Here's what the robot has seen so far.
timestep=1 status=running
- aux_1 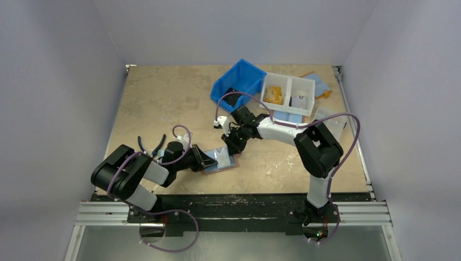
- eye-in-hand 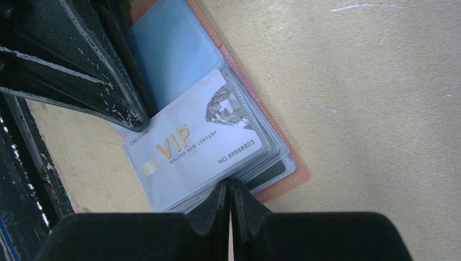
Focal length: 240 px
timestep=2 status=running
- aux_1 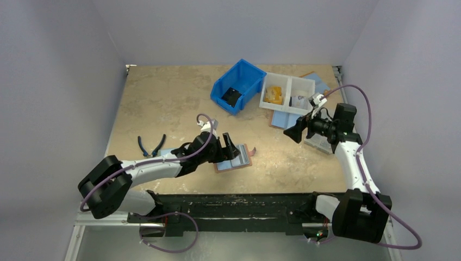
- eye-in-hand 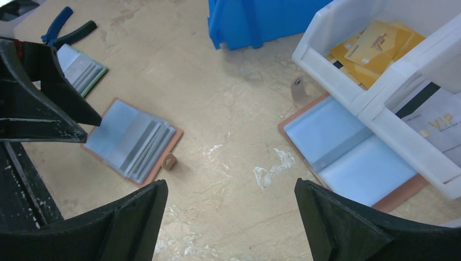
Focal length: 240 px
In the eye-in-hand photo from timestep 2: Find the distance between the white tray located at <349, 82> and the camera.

roughly 28.0cm

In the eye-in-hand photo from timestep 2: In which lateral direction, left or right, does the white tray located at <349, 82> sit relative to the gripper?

right

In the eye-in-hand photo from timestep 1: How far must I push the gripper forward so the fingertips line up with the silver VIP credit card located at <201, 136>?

roughly 1.4cm

